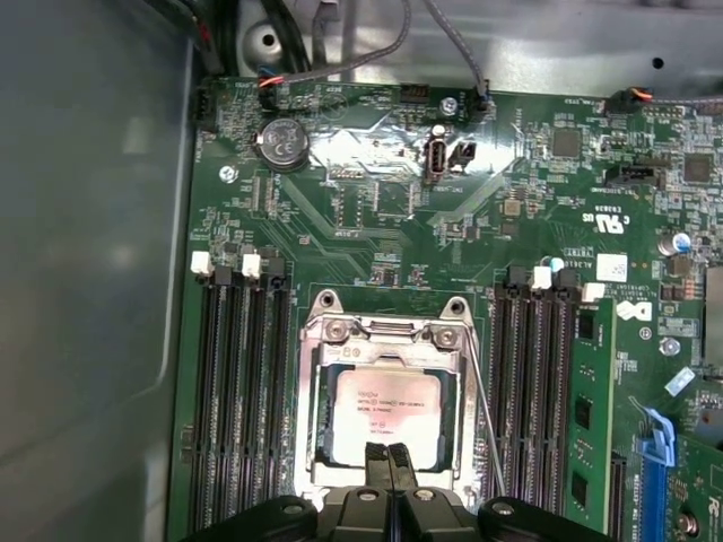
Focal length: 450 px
In camera coordinates, pixel (635, 348) has a depth of nineteen centimetres.
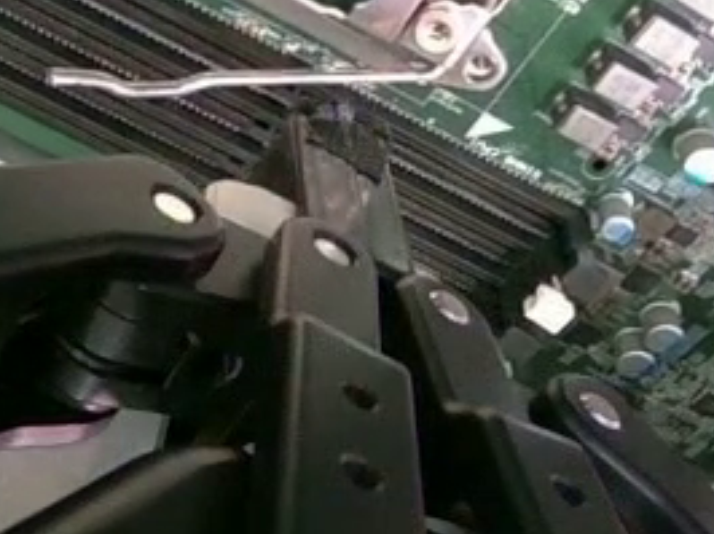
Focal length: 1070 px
In camera coordinates, the thin lever at (175, 87) has a depth of twenty centimetres.
